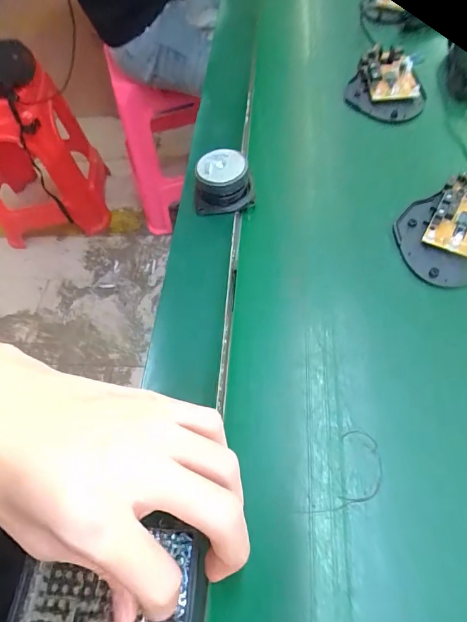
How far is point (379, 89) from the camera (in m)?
0.381
